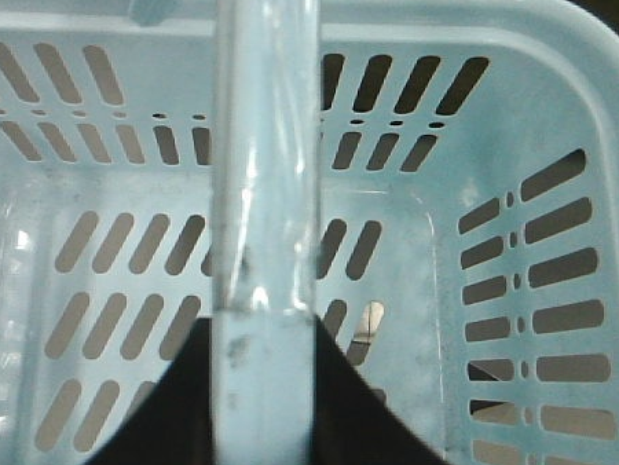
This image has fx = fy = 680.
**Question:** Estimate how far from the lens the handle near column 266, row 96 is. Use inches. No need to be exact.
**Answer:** I'd estimate 4 inches.

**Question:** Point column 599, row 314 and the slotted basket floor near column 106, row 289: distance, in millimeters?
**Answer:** Close to 214 millimeters.

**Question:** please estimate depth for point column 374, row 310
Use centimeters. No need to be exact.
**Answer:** Its depth is about 35 centimeters.

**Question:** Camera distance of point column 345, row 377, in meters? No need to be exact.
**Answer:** Point column 345, row 377 sits about 0.09 meters away.

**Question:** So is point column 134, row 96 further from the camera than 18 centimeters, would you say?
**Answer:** Yes.

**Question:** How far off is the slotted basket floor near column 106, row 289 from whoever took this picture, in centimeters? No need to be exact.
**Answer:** Maybe 33 centimeters.

